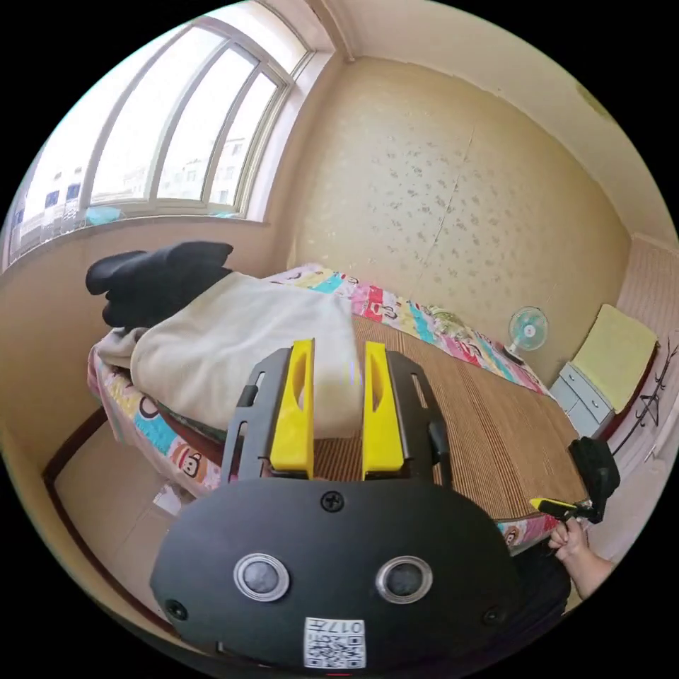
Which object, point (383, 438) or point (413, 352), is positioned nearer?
point (383, 438)

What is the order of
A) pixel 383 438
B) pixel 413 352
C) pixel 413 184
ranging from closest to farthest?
pixel 383 438, pixel 413 352, pixel 413 184

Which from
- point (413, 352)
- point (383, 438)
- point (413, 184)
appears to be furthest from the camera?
point (413, 184)

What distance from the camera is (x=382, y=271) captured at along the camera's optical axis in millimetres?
1659

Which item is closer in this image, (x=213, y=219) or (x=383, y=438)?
(x=383, y=438)

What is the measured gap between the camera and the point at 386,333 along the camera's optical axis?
988 mm

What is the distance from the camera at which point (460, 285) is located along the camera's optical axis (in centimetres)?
153.3

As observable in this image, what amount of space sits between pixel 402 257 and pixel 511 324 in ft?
3.738

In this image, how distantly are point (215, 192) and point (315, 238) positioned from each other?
0.970 metres

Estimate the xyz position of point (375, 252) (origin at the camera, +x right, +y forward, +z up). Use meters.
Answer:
(0.291, 1.600, 0.818)

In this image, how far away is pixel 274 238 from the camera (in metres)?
1.647

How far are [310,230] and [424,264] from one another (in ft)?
3.471

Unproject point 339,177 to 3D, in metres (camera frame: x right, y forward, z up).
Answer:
(-0.020, 1.371, 1.479)

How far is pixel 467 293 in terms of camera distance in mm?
1545

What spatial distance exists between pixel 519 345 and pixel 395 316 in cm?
124.6

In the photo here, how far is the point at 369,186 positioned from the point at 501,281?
143.8cm

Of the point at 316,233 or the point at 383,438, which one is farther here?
the point at 316,233

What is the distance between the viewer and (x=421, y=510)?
1.68 inches

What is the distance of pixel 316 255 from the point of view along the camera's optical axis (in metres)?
1.729

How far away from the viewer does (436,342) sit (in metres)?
1.103

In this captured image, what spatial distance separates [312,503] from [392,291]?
5.911 ft

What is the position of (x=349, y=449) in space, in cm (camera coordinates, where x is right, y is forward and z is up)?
(1.5, 40.2, -22.3)

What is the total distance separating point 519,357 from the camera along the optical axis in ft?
4.428
